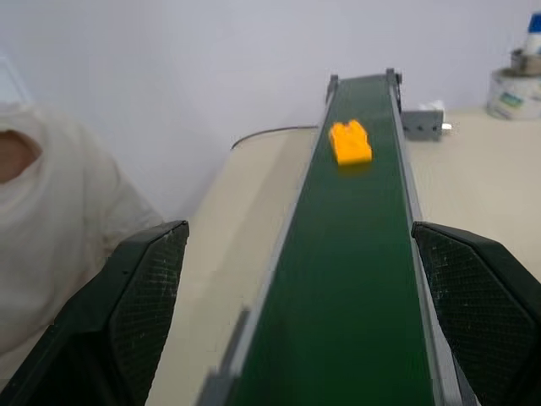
<question>Say the depth of the block located at (x=350, y=142).
1. 9.8 cm
2. 31.9 cm
3. 17.7 cm
4. 57.3 cm</question>
<answer>2</answer>
<question>distance from camera to the spot at pixel (x=396, y=239)?
1. 9.7 cm
2. 30.8 cm
3. 21.0 cm
4. 14.3 cm</question>
<answer>3</answer>
<question>Work out how far the spot at pixel (x=472, y=370) is from the camera's viewpoint.
1. 3.9 cm
2. 14.1 cm
3. 7.4 cm
4. 2.0 cm</question>
<answer>3</answer>
<question>Estimate how far from the lens the spot at pixel (x=271, y=367) is.
1. 69.3 cm
2. 15.2 cm
3. 32.4 cm</question>
<answer>2</answer>
<question>depth from camera for the spot at pixel (x=36, y=173)
1. 27.1 cm
2. 15.5 cm
3. 8.8 cm
4. 47.4 cm</question>
<answer>4</answer>
